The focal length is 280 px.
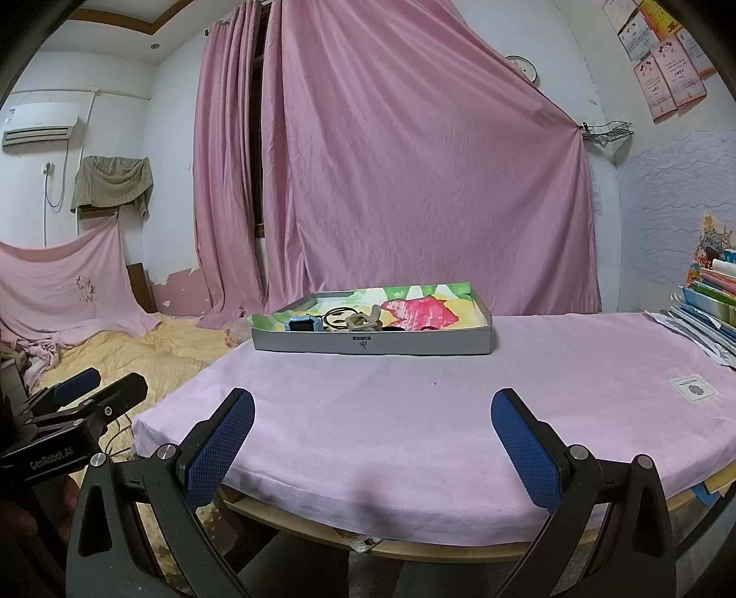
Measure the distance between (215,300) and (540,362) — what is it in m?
1.969

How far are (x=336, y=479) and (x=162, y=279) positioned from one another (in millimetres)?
2533

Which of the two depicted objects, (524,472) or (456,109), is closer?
(524,472)

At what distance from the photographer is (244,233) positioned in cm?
146.3

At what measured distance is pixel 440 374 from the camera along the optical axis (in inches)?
11.67

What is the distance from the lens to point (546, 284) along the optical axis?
1.038 metres

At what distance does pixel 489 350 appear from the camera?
1.066 ft

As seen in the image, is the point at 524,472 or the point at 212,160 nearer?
the point at 524,472

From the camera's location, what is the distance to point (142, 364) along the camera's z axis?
0.976 meters

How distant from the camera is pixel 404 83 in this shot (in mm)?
990

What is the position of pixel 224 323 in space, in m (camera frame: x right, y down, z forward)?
(-0.914, 0.082, 1.609)

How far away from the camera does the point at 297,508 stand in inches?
6.58

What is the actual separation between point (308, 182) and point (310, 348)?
102.1 centimetres

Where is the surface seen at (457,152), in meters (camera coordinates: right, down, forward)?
(0.373, -0.674, 1.037)

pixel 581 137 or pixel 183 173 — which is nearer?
pixel 581 137

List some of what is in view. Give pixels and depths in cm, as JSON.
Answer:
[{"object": "pink-covered table", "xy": [437, 414], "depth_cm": 22.9}, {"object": "shallow grey tray", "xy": [414, 343], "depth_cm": 34.0}, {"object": "light-blue watch", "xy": [300, 323], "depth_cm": 40.1}]

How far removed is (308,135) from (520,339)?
1244 millimetres

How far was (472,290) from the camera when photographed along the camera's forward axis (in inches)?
20.83
